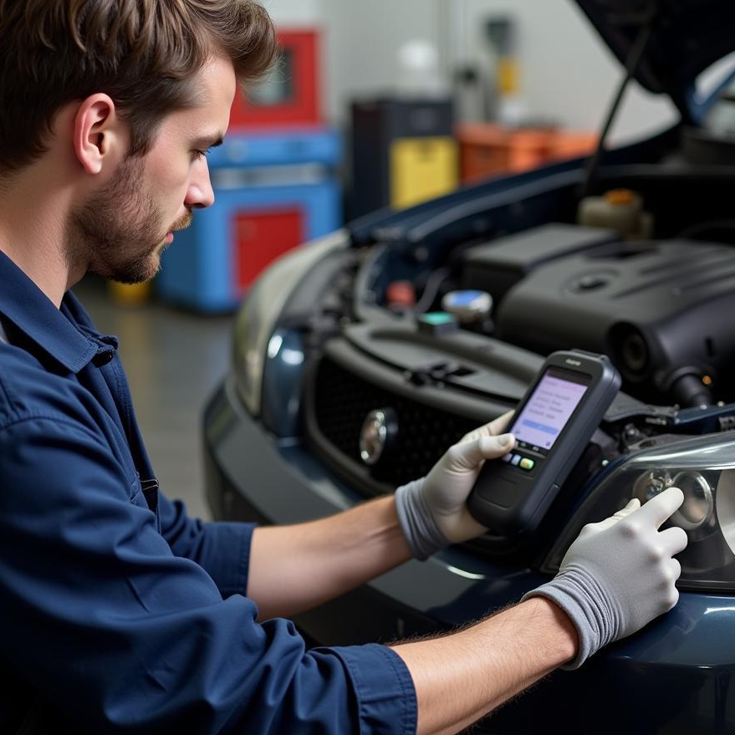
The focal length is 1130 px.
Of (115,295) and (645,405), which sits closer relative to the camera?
(645,405)

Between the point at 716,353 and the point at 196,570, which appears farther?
the point at 716,353

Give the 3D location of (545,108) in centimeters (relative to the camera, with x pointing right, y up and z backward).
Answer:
(107, 156, -675)

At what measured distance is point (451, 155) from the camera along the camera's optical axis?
6.83m

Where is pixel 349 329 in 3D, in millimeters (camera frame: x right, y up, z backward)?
(-32, 67, -1972)

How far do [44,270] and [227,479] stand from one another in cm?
83

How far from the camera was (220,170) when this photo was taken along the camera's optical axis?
6381 millimetres

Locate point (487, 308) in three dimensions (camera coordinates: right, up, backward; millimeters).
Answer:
(220, 107, -2062)

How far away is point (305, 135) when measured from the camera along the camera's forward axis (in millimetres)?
6621

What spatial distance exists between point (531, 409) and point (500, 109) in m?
5.81

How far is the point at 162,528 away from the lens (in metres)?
1.49

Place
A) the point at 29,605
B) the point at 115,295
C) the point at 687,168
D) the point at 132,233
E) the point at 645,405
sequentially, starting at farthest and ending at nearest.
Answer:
the point at 115,295
the point at 687,168
the point at 645,405
the point at 132,233
the point at 29,605

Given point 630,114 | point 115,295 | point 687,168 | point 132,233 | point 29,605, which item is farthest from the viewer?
point 115,295

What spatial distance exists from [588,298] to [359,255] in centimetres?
74

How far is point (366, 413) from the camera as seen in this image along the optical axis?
6.04 feet

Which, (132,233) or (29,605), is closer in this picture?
(29,605)

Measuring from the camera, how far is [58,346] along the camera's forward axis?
1130 mm

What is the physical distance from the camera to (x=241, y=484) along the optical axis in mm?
1873

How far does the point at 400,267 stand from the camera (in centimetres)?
234

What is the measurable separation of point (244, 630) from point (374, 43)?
8357mm

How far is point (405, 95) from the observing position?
6872mm

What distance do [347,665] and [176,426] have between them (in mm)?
3160

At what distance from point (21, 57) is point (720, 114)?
1776mm
